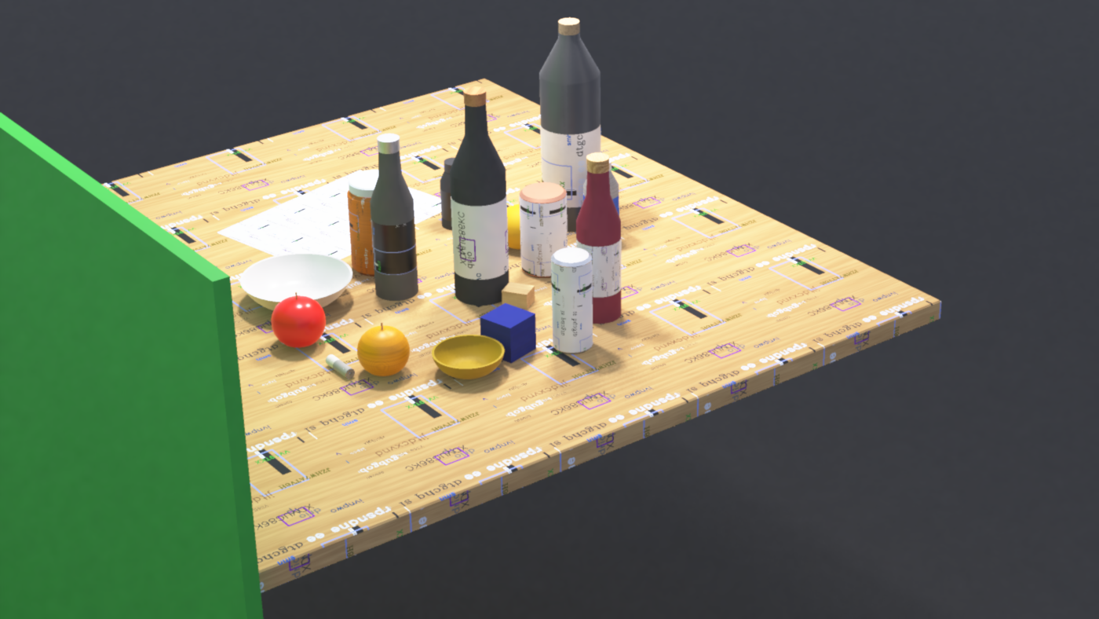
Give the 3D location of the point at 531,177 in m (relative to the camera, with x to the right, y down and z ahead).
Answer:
(-0.028, -0.205, 3.294)

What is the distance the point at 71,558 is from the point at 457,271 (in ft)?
2.107

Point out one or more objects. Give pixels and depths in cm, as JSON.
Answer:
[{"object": "can", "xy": [542, 226], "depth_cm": 293.8}]

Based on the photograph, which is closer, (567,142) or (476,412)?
(476,412)

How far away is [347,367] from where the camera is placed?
2.726 m

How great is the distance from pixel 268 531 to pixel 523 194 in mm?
729

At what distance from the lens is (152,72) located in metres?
6.028

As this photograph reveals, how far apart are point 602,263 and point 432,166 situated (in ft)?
2.003

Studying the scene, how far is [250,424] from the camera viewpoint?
8.621 ft

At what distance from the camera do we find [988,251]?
4880mm

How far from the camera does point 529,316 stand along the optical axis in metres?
2.763

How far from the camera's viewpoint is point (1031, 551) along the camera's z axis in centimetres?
378.1

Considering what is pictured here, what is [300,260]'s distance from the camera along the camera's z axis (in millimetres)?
2975

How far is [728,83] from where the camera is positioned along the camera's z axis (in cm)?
586.6

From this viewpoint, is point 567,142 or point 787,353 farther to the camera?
point 567,142

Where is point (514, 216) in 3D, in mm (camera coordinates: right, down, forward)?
(-50, -133, 3029)

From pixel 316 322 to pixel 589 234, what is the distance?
0.378 m
